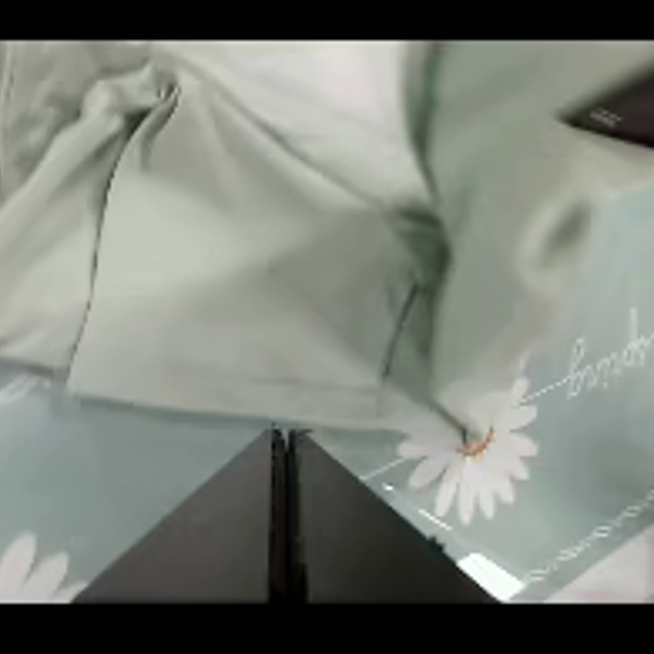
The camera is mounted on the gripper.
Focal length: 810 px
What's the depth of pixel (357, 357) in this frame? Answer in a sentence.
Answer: In camera coordinates, pixel (357, 357) has a depth of 467 mm.
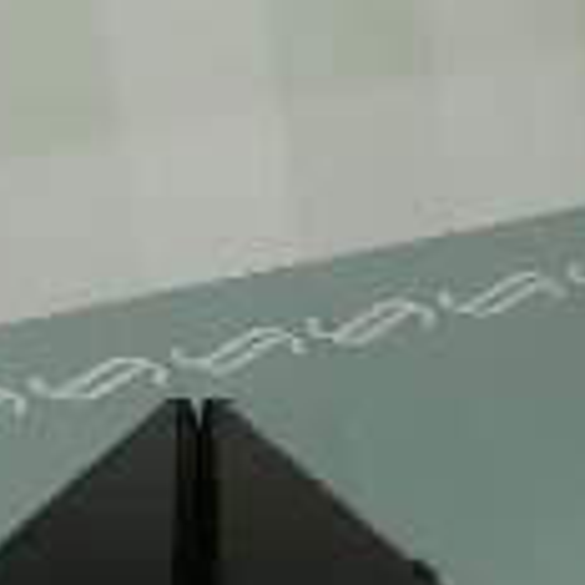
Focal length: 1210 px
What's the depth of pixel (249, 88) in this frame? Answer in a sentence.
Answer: In camera coordinates, pixel (249, 88) has a depth of 288 mm.
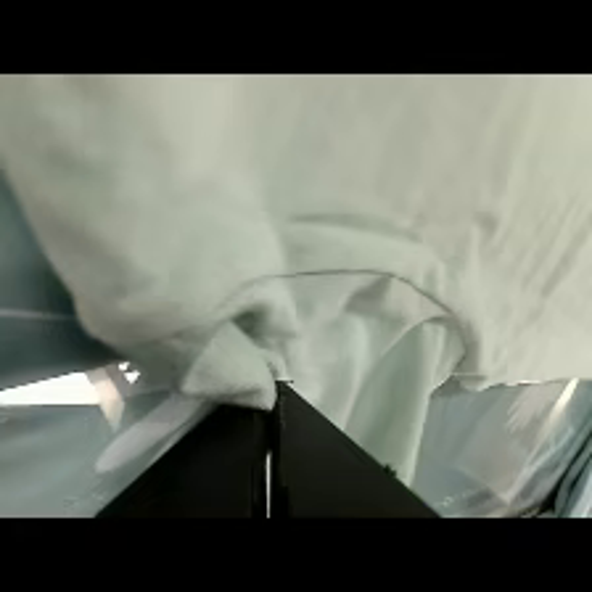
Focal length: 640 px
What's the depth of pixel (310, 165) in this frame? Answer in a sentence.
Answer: In camera coordinates, pixel (310, 165) has a depth of 166 mm.
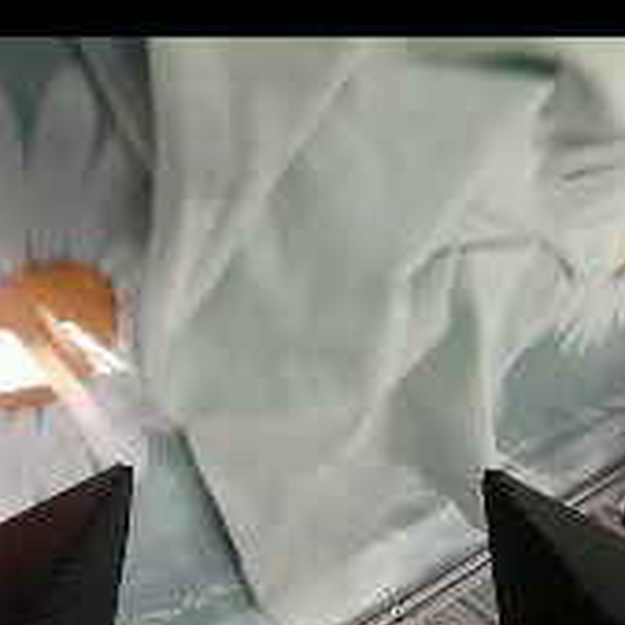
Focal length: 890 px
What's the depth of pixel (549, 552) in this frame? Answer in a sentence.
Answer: In camera coordinates, pixel (549, 552) has a depth of 93 mm.
